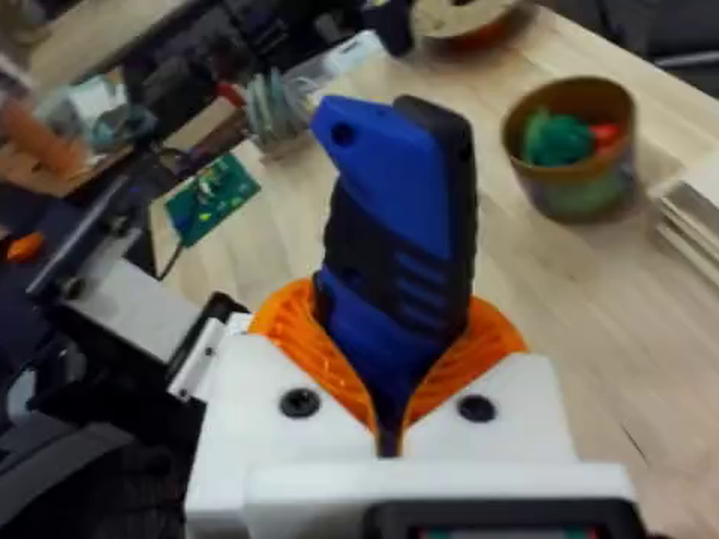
Q: For this image, is the camera closer to the spot at (580, 29) or not, when compared with the spot at (710, 376)?
A: nope
Q: How much more distant than the spot at (677, 187) is the spot at (179, 211) in centimetres?
A: 47.9 centimeters
Q: Could you estimate how far the spot at (559, 292) is from the camera in centimetres?
A: 58.4 centimeters
Q: Which lies at the greater depth: the spot at (682, 159) or the spot at (539, 36)?
A: the spot at (539, 36)
Q: Using depth, how far is the spot at (179, 211) from the spot at (682, 159) in centimetres?
A: 80.3 centimeters
Q: how far apart the spot at (580, 29) and the spot at (539, 36)
I need it in centimetres.
A: 6.2 centimeters
